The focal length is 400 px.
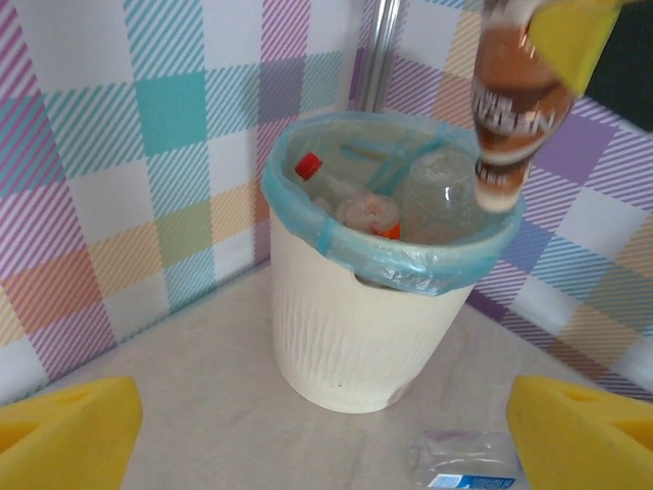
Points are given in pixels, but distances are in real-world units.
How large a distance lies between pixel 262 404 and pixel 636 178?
0.582 metres

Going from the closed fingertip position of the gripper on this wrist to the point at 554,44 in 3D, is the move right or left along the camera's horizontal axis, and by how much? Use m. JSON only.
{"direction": "right", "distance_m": 0.101}

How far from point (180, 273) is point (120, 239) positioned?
124 millimetres

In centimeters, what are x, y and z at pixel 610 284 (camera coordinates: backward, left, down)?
(-60.6, -44.4, 5.8)

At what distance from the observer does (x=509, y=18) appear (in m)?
0.181

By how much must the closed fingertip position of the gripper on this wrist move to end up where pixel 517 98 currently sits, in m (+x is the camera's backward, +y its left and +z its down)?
(-0.115, -0.102, -0.112)

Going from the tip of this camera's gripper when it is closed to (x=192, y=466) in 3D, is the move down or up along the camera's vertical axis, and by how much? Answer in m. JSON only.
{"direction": "down", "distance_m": 0.212}

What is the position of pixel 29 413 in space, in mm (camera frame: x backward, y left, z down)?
(-71, 52, 30)

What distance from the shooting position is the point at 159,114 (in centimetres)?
45.2

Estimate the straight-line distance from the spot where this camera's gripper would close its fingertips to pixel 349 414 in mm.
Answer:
466

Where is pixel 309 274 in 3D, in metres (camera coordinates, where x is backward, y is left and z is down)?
(-0.386, 0.011, 0.027)

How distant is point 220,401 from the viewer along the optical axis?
0.511 metres

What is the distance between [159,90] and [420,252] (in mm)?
333

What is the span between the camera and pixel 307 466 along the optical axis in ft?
1.520

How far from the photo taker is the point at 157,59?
41.9 cm

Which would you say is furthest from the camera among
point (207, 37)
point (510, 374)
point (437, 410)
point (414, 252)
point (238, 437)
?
point (510, 374)

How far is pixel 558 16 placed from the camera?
0.548ft

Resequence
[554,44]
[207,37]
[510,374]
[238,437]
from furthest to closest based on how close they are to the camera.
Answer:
[510,374]
[238,437]
[207,37]
[554,44]

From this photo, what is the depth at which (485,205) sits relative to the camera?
0.303 m

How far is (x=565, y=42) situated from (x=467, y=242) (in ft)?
0.631

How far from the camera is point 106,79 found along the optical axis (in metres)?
0.391

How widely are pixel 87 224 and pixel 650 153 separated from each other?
0.702 meters

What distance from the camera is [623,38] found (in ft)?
0.496

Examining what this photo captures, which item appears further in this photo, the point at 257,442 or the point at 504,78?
the point at 257,442

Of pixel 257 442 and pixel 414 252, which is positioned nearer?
pixel 414 252

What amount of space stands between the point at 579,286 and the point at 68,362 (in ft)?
2.498

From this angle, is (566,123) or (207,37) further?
(566,123)
